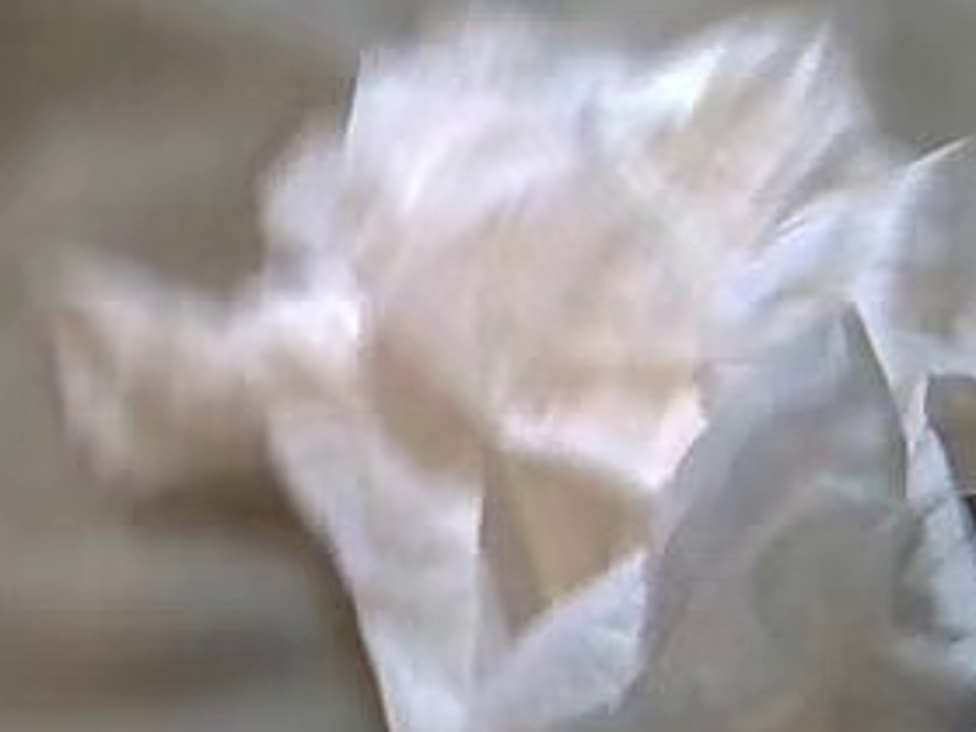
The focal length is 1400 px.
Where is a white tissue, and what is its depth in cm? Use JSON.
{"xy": [624, 366], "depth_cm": 10.3}
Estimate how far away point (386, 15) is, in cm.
17.2
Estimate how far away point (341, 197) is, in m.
0.15
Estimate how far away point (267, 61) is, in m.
0.16
